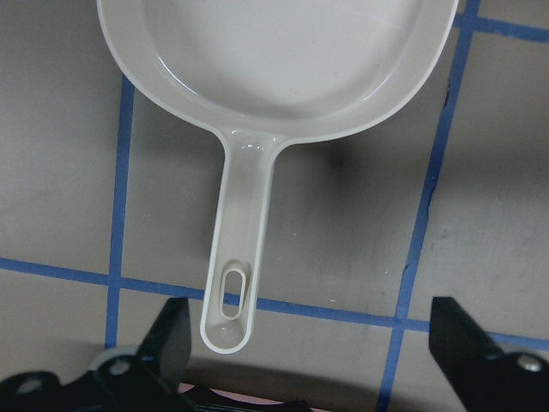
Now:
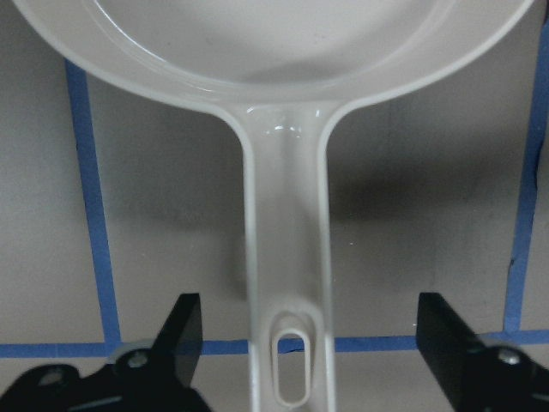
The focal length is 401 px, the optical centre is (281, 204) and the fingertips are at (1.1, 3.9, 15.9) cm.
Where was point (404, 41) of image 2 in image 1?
[347, 105]
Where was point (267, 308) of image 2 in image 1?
[223, 255]
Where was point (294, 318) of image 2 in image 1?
[239, 264]
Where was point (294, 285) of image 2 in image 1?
[244, 244]
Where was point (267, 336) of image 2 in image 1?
[220, 271]
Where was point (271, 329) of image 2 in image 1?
[223, 267]
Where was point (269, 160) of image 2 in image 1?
[240, 165]
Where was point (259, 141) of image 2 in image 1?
[236, 152]
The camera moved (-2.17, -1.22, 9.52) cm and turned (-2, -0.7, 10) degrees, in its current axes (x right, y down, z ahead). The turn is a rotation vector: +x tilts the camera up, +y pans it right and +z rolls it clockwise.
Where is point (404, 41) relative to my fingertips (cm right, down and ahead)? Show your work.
Same point in image 1: (347, 105)
Lens distortion: small
With the camera's turn undone = (347, 105) rotated by (2, 0.7, -10) degrees = (333, 79)
Disparity in x = 333 - 404 = -71 px
Pixels from centre = 333 - 281 = 52 px
Depth = (focal length × move right - pixels from centre × move ahead) / disparity = (401 × (-2.17) - 52 × 9.52) / (-71) = (-870.17 - 495.04) / (-71) = -1365.21 / (-71) = 19.2 cm
Right of the camera = (x - centre x) × depth / focal length = (404 - 281) × 19.2 / 401 = 5.9 cm
Down from the camera = (y - centre y) × depth / focal length = (41 - 204) × 19.2 / 401 = -7.8 cm
From the fingertips = (right, down, depth) - fingertips = (5.9, -7.8, 19.2) - (1.1, 3.9, 15.9) = (4.8, -11.7, 3.3) cm
Would the fingertips close on that exact spot? no
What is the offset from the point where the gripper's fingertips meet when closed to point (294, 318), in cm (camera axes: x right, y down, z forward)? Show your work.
Same point in image 1: (239, 264)
Lens distortion: small
With the camera's turn undone = (239, 264) rotated by (2, 0.7, -10) degrees = (254, 256)
Disparity in y = 256 - 318 = -62 px
Pixels from centre = 256 - 204 = 52 px
Depth = (focal length × move down - pixels from centre × move ahead) / disparity = (401 × (-1.22) - 52 × 9.52) / (-62) = (-489.22 - 495.04) / (-62) = -984.26 / (-62) = 15.9 cm
Right of the camera = (x - centre x) × depth / focal length = (294 - 281) × 15.9 / 401 = 0.5 cm
Down from the camera = (y - centre y) × depth / focal length = (318 - 204) × 15.9 / 401 = 4.5 cm
From the fingertips = (right, down, depth) - fingertips = (0.5, 4.5, 15.9) - (1.1, 3.9, 15.9) = (-0.6, 0.6, 0.0) cm
Would the fingertips close on that exact spot? yes
